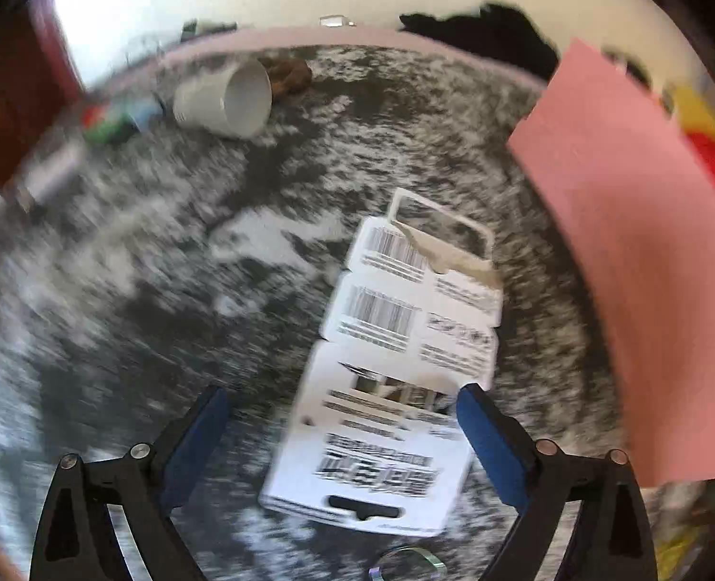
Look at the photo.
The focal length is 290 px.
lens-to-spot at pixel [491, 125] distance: 21 cm.
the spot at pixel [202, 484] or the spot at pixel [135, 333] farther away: The spot at pixel [135, 333].
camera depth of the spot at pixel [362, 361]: 12 cm.
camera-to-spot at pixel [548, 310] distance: 14 cm.
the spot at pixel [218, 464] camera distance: 9 cm.
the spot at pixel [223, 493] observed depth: 9 cm.
